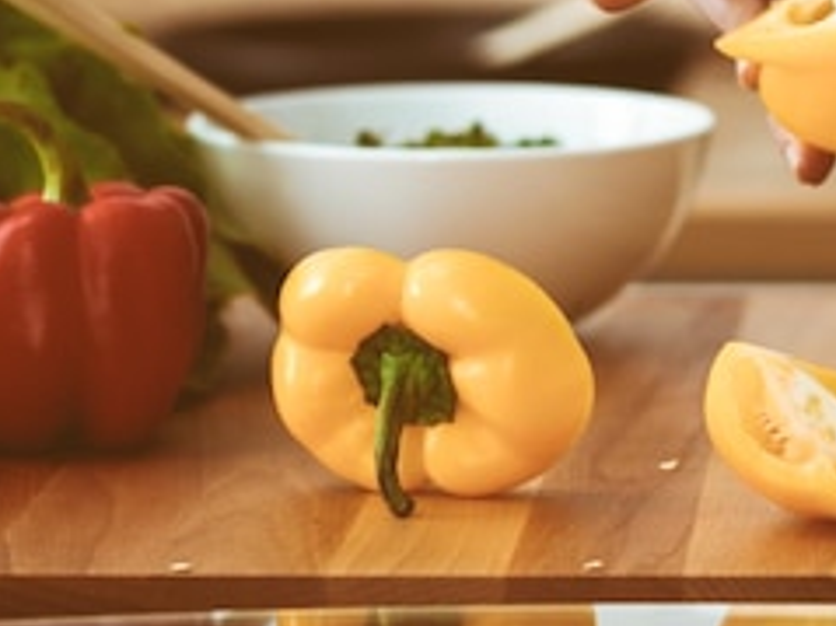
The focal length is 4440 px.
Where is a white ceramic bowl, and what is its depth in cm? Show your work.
Position in the image: (470, 187)
Endpoints: (211, 166), (694, 187)
Size in the image = √((694 − 211)² + (187 − 166)²) = 483 px
Physical size ≈ 16.4 cm
Depth = focal length × physical size ÷ size in the image = 4440 × 16.4 ÷ 483 = 150.8 cm
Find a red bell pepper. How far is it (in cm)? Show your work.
Position in the image: (71, 302)
Endpoints: (36, 117), (75, 442)
Size in the image = √((75 − 36)² + (442 − 117)²) = 327 px
Physical size ≈ 10.2 cm
Depth = focal length × physical size ÷ size in the image = 4440 × 10.2 ÷ 327 = 138.5 cm
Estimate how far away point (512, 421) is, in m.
1.332
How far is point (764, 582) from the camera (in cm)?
125.9
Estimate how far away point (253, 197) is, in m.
1.518
